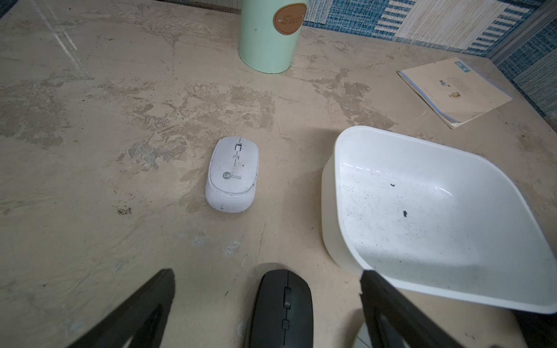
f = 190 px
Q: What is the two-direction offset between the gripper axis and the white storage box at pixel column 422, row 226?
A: 8.1 in right, 3.7 in down.
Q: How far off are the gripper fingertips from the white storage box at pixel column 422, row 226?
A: 10.5 in.
